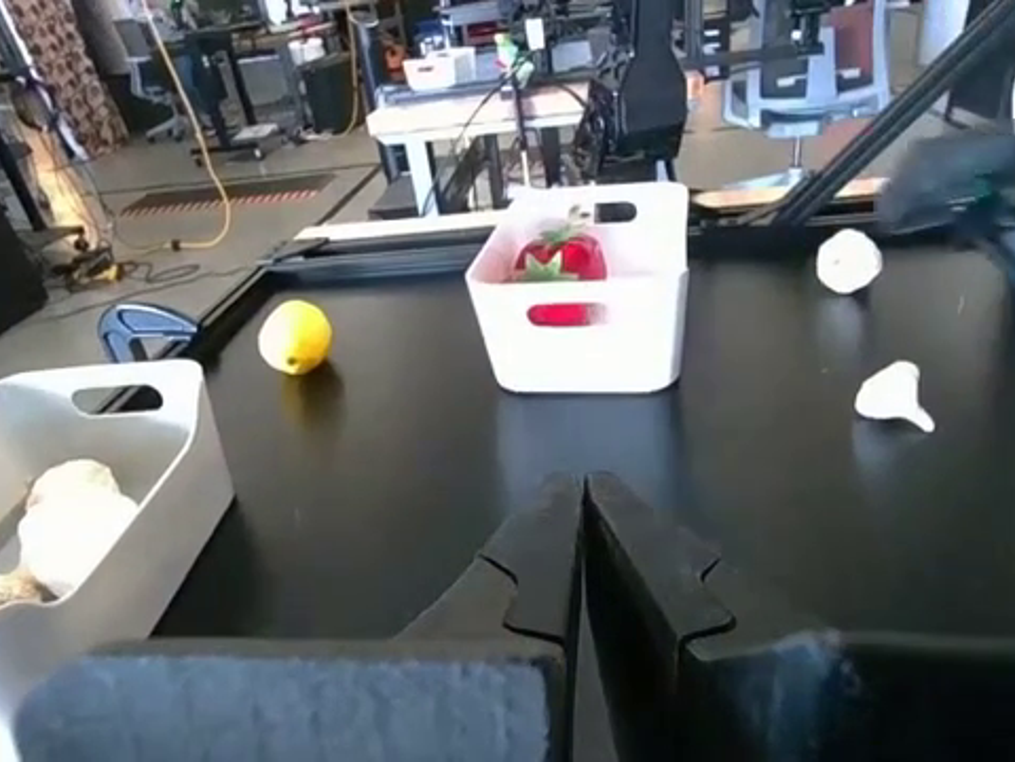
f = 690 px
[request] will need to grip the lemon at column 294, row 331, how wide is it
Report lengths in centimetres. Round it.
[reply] 5 cm
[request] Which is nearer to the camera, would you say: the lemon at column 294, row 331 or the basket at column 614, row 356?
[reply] the basket
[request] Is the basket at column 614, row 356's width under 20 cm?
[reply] yes
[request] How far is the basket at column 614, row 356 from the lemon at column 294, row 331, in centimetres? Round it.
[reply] 24 cm
